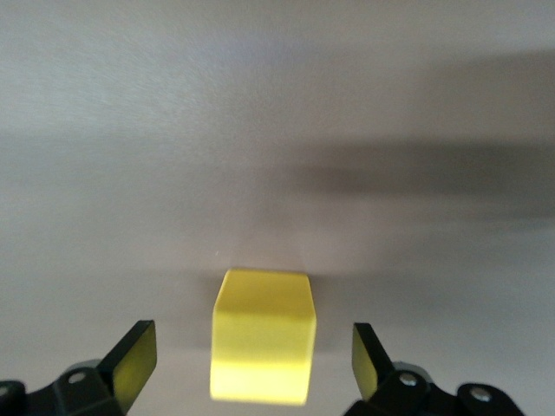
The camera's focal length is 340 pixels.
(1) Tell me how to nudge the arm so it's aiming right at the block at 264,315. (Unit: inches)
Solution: 0.1 in right, 0.4 in up
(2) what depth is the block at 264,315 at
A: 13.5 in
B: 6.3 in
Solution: B
